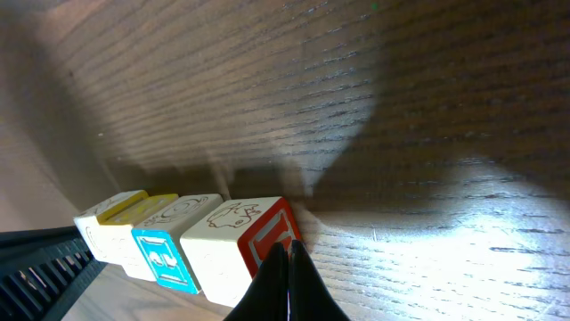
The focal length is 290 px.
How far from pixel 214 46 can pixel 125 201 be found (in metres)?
0.100

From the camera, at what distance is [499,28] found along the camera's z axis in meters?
0.061

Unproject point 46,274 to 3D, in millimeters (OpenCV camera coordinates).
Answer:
(-133, 65, 162)

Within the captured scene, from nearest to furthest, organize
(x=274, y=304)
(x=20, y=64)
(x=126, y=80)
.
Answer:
(x=274, y=304)
(x=126, y=80)
(x=20, y=64)

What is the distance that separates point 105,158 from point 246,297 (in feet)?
0.506

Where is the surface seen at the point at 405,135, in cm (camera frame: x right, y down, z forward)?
(3.4, -0.7, 7.9)

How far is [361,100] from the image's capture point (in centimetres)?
8.1

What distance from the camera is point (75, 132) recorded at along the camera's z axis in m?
0.183

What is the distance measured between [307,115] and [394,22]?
0.035m

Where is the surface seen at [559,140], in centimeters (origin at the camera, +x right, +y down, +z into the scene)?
(6.1, -0.4, 6.3)

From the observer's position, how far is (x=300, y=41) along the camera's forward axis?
8.4 cm

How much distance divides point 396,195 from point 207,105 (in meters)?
0.076

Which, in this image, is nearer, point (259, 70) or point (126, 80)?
point (259, 70)

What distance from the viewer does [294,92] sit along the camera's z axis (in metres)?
0.091

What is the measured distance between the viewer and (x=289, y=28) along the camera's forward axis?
0.276 feet

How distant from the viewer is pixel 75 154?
7.72 inches

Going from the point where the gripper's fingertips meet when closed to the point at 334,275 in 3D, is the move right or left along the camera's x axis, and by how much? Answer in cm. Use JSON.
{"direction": "right", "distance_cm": 2.1}

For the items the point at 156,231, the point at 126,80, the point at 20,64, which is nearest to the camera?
the point at 156,231

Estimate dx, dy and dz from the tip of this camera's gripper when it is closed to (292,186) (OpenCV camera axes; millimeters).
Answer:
(4, -25, 12)

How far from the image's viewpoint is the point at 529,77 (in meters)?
0.061

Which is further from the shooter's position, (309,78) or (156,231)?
(156,231)

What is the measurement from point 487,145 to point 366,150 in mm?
30

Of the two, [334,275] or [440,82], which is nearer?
[440,82]

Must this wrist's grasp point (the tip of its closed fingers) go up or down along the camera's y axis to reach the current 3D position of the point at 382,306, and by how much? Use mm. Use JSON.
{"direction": "down", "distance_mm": 20}

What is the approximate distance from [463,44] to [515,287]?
6.8cm

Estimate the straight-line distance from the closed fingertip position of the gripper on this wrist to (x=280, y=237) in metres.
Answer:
0.012

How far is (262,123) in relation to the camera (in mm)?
103
